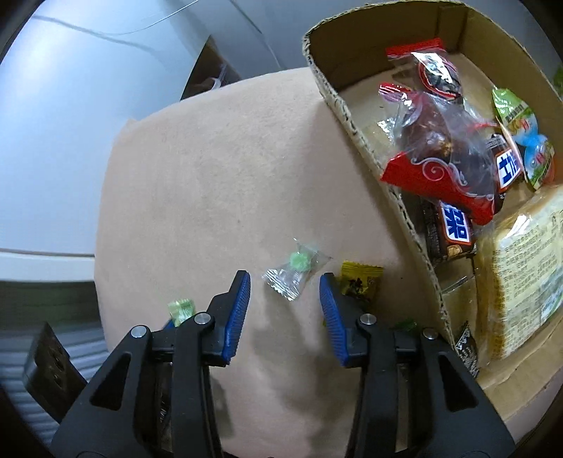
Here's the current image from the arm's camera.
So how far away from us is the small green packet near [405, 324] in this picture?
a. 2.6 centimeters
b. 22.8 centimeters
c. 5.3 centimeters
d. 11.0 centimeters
d.
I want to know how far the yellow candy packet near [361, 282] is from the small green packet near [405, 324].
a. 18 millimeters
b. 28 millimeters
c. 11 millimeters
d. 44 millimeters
d.
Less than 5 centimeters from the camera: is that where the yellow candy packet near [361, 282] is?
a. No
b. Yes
a.
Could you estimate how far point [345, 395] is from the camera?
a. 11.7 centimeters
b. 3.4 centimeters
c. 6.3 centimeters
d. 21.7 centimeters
a.
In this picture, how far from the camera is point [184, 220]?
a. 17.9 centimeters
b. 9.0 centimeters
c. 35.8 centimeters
a.
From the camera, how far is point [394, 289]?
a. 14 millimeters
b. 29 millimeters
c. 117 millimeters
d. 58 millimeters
c.
